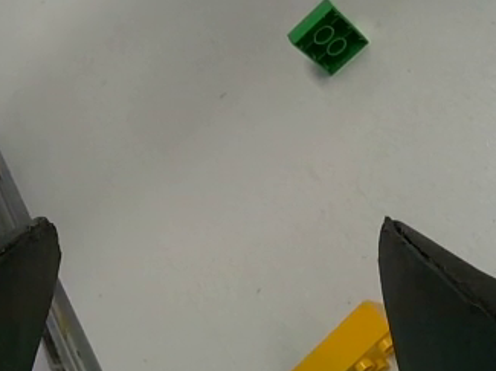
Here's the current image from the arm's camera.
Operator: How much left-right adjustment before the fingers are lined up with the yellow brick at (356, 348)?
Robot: Right by 6.1 centimetres
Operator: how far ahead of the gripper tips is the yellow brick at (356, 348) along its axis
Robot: 3.3 centimetres
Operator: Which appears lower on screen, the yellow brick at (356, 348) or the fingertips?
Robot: The yellow brick at (356, 348)
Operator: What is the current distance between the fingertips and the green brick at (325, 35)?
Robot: 23.5 centimetres
